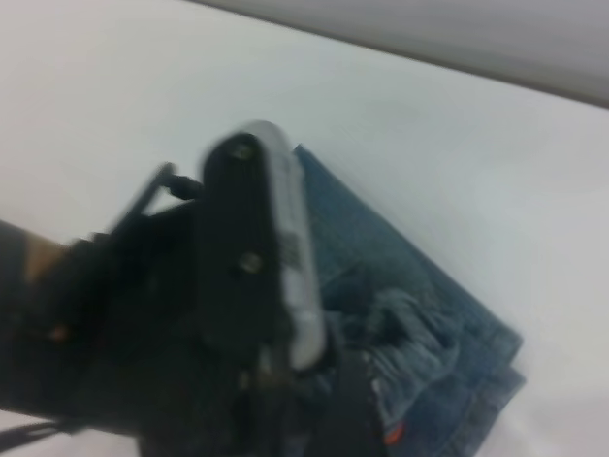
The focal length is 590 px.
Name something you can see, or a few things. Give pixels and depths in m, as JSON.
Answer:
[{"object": "denim", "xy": [430, 325], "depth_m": 0.431}]

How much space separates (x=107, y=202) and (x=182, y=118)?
0.11 metres

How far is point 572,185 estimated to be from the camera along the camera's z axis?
451 mm

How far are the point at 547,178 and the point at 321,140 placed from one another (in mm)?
189

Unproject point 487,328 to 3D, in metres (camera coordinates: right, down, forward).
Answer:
(0.131, 0.072, 0.426)

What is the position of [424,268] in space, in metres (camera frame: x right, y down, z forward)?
(0.092, 0.031, 0.455)

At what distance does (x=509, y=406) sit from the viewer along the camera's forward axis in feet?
1.33

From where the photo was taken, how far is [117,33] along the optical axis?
0.65 metres

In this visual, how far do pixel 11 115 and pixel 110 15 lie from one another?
0.509ft

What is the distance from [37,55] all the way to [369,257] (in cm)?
46.2

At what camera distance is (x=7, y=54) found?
68.3 cm

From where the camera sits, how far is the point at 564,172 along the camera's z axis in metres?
0.46

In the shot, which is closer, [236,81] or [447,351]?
[447,351]

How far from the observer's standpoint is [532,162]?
0.47 meters

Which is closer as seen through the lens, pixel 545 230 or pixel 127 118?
pixel 545 230

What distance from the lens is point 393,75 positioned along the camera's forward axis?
53.2 cm

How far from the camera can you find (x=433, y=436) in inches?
15.99
